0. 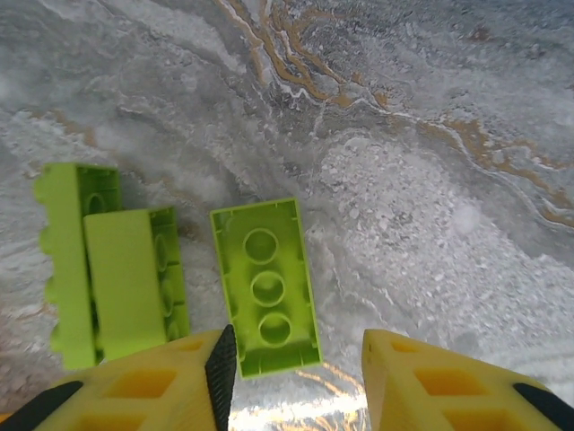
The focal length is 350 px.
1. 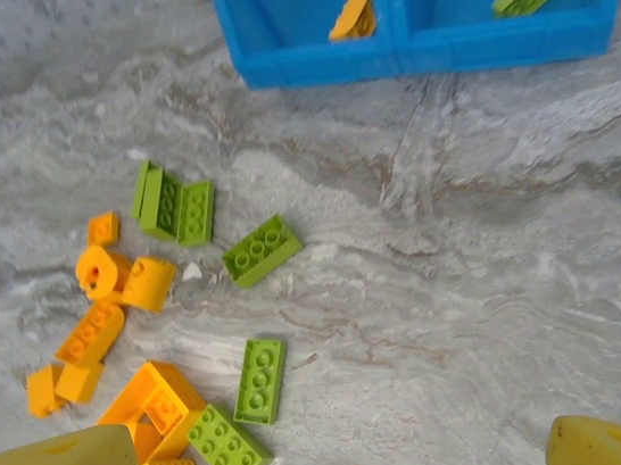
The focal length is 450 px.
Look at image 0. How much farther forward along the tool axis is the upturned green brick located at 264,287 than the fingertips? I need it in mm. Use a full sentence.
Along the gripper's pointing direction, the upturned green brick located at 264,287 lies ahead of the fingertips by 37 mm.

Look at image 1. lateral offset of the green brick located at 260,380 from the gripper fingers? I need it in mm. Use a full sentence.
The side-to-side move that centers the gripper on the green brick located at 260,380 is 59 mm left.

